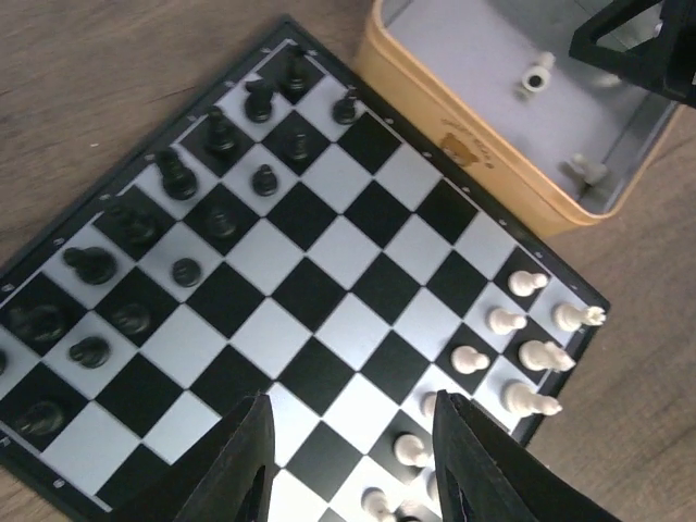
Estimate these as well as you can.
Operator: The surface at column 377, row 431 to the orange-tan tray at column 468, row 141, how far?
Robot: 17.5 cm.
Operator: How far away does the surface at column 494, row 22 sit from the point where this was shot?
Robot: 31.1 cm.
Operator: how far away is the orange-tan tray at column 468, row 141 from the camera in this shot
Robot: 25.3 cm.
